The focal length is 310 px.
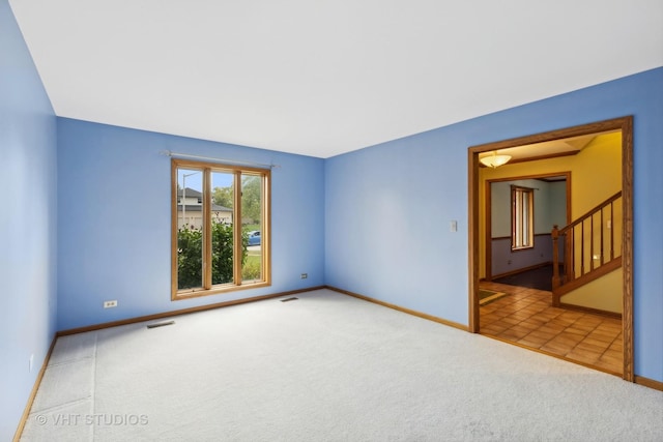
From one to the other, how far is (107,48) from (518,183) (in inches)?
321

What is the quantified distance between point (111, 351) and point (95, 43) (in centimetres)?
271

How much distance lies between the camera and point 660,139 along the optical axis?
235 centimetres

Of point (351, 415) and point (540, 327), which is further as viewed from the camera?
point (540, 327)

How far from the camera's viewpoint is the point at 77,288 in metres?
3.54

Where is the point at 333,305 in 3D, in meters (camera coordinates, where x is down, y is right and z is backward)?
(1.26, 0.02, -4.64)

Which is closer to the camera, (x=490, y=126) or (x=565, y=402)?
(x=565, y=402)

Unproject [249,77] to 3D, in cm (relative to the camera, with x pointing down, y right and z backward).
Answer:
(-117, -67, -255)

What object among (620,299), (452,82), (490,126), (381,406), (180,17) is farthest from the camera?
(620,299)

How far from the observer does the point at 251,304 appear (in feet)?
15.5

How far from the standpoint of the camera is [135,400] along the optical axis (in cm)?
225

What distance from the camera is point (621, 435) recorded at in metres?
1.86

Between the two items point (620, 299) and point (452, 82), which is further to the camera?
point (620, 299)

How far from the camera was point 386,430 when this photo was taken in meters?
1.92

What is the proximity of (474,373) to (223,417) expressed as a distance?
2.00m

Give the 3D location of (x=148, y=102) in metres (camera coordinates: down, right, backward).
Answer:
(-1.16, -1.80, -3.07)

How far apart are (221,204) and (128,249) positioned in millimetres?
1343

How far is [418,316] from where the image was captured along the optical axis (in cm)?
412

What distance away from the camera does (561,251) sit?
8.56m

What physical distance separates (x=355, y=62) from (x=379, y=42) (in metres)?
0.30

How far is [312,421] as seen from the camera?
2006mm

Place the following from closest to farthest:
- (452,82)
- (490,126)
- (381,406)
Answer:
(381,406)
(452,82)
(490,126)

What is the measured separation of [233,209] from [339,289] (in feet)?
7.38
